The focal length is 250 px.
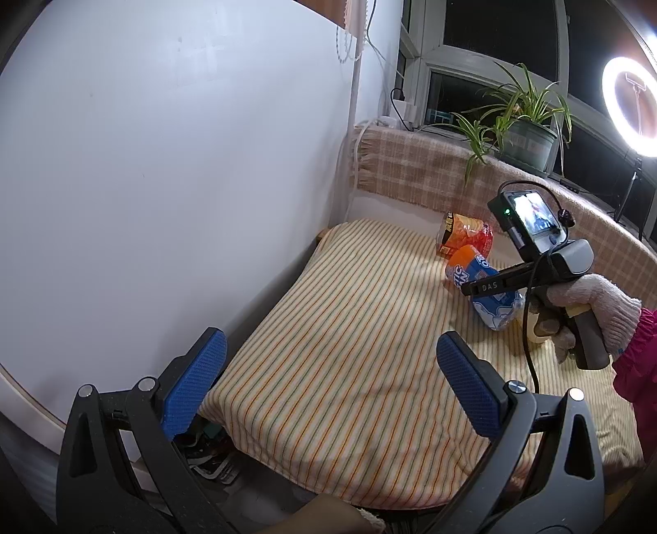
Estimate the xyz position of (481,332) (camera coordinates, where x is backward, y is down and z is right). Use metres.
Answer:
(-0.284, 0.097, 0.204)

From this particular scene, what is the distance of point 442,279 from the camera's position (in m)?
0.375

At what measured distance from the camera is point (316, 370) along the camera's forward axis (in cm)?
23.3

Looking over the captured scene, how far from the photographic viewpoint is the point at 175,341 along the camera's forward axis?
242 millimetres

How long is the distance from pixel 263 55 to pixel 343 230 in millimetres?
340

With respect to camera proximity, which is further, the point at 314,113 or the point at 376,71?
the point at 376,71

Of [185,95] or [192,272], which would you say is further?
[192,272]

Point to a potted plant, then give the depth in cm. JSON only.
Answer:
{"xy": [522, 127], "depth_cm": 36.7}

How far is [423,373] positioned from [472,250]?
0.196 m

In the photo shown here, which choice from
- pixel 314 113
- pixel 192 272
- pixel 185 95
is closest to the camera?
pixel 185 95

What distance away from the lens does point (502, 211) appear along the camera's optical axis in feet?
0.686

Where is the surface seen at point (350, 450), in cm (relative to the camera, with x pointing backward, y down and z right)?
(-16.7, 16.0, 1.8)

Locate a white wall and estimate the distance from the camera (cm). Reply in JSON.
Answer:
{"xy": [164, 164], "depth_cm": 17.1}

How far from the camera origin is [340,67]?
0.348 meters

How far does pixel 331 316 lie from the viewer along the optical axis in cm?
29.6

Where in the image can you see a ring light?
(632, 98)

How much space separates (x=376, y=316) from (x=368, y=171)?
0.311 m

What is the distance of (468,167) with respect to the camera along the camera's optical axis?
0.387m

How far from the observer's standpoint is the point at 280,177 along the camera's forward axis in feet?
1.091

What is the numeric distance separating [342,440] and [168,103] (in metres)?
0.318
